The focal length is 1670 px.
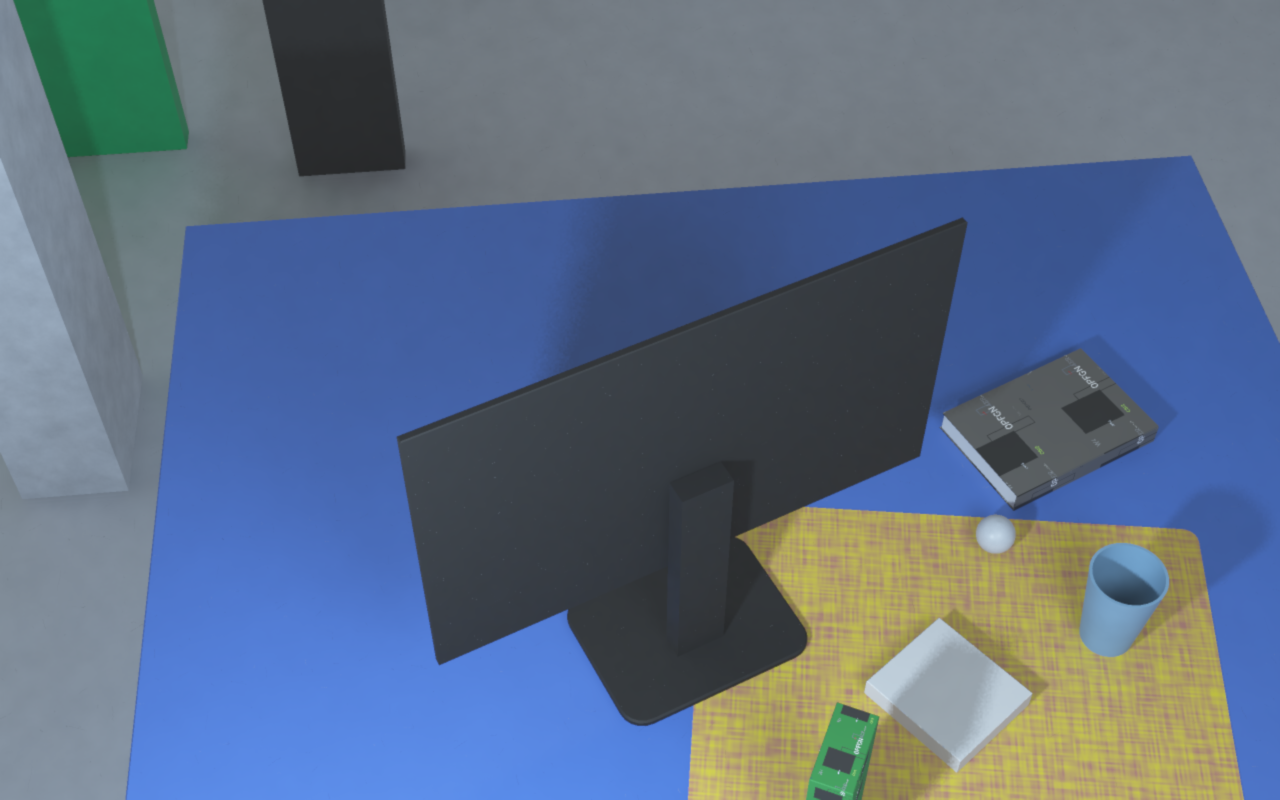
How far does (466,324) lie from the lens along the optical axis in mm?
2079

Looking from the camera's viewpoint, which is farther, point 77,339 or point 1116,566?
point 77,339

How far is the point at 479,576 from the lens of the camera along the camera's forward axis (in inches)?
60.03

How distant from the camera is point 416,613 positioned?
1.80 metres

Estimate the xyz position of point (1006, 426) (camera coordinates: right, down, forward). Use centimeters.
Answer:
(42.4, 3.1, 193.7)

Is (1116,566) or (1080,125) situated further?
(1080,125)

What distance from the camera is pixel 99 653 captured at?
2.67m

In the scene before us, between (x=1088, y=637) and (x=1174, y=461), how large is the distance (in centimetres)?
29.2

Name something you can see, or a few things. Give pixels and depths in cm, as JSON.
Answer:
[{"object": "ball", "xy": [995, 534], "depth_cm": 182.3}, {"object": "book", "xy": [1048, 428], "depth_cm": 193.5}]

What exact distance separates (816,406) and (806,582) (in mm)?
302

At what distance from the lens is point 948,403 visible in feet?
6.55

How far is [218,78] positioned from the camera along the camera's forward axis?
3.60 metres

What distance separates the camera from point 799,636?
1.77 metres

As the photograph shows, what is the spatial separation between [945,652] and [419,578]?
571 mm

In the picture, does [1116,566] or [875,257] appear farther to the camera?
[1116,566]

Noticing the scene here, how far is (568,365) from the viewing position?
203.5 centimetres

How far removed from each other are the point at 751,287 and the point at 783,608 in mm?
489

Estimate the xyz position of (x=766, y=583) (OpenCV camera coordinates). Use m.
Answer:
(0.137, 0.199, 1.816)
